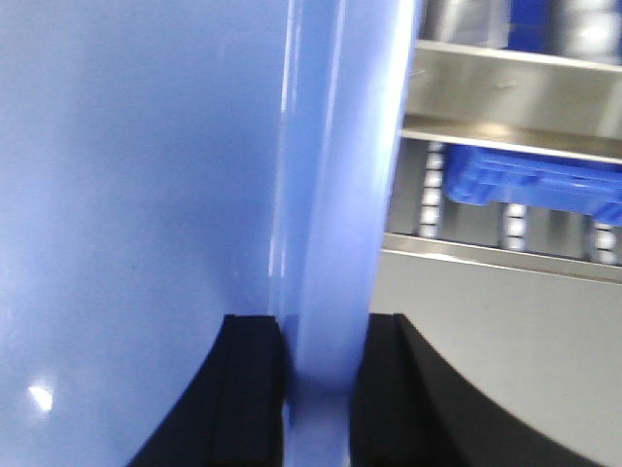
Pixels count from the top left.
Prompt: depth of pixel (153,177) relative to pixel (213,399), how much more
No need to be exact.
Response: Around 74 millimetres, I think.

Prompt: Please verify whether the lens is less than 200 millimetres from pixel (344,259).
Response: yes

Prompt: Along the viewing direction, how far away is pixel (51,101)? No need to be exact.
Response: 165 millimetres.

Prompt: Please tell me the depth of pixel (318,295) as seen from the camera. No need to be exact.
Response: 95 millimetres or so.

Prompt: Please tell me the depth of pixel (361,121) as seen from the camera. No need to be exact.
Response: Depth: 89 millimetres.

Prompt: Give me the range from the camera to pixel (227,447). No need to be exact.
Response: Pixel (227,447) sits about 72 millimetres away.

